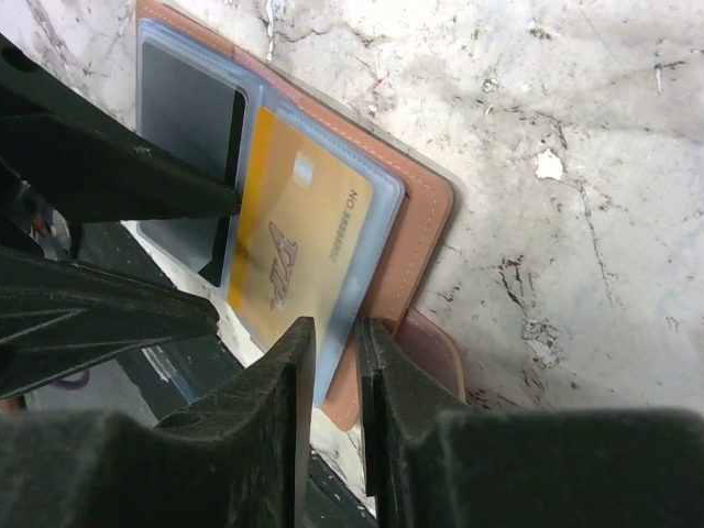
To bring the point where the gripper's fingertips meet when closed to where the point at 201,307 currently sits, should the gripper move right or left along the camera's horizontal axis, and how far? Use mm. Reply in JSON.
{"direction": "left", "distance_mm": 41}

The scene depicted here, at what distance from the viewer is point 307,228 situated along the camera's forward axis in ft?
0.502

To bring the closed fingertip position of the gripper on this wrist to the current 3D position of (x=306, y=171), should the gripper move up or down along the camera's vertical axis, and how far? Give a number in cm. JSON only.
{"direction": "up", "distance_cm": 4.8}

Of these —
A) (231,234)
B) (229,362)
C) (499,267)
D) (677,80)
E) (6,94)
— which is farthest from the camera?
(229,362)

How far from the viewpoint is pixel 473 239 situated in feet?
0.402

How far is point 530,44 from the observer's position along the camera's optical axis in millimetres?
100

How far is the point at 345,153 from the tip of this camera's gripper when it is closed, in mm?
52

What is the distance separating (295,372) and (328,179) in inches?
2.55

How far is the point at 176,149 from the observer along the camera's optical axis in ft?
0.628

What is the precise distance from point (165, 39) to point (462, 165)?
0.421 ft

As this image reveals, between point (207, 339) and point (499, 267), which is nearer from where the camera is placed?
point (499, 267)

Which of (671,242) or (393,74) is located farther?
(393,74)

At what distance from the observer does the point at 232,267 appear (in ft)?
0.622

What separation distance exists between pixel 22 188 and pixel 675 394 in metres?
0.219

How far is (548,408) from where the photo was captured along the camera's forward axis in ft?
0.394

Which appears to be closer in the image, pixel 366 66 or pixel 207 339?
pixel 366 66

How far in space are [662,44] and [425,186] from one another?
2.28 inches

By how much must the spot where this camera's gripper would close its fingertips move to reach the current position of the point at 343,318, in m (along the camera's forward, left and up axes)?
(0.003, -0.002, 0.002)

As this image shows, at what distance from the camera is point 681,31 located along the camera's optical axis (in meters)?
0.082

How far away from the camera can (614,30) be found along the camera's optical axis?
0.291 feet

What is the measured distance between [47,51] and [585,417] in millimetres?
363

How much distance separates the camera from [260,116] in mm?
156

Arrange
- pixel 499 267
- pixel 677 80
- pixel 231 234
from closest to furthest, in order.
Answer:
pixel 677 80, pixel 499 267, pixel 231 234

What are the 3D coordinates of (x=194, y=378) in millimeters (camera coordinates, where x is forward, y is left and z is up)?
(271, 90, -65)

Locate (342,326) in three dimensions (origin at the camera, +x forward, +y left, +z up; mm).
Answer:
(154, 3, -20)

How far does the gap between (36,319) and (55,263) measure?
0.020m

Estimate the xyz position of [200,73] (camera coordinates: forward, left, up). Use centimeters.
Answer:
(16.8, 5.3, 6.7)
